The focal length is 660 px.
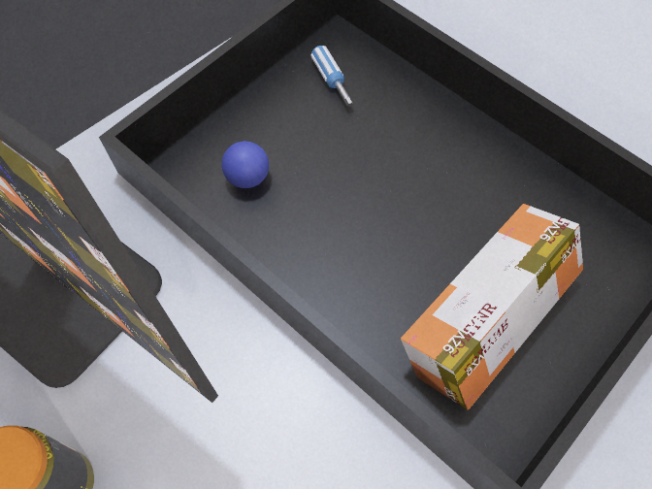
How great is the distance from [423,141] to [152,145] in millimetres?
344

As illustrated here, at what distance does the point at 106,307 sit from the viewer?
51.7cm

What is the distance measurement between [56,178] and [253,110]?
64.3 cm

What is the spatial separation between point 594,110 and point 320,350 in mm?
494

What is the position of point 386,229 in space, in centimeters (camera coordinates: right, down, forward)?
(7.3, -1.8, 79.6)

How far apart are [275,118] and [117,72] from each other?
3.388ft

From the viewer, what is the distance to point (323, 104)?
0.885 metres

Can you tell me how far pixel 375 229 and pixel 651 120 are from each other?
0.406 meters

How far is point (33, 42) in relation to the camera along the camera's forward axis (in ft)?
5.908

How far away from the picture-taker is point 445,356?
63.1 centimetres

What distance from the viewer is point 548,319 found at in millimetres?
739

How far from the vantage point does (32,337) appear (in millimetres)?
735

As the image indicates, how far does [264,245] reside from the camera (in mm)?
789

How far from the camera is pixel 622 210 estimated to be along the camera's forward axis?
0.802 metres

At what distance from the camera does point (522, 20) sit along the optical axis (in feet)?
3.129

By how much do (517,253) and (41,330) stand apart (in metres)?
0.521

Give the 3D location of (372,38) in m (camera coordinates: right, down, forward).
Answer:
(0.065, -0.292, 0.938)

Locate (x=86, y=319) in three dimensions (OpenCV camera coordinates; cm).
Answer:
(-26.4, 8.3, 74.3)
